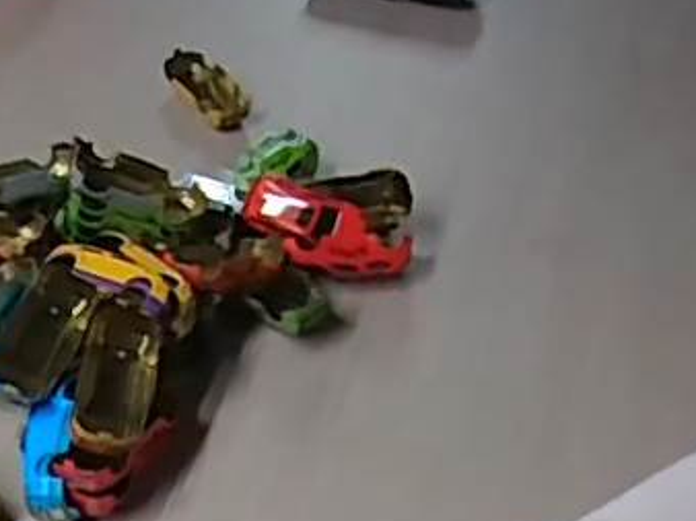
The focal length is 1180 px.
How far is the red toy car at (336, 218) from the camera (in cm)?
56.4
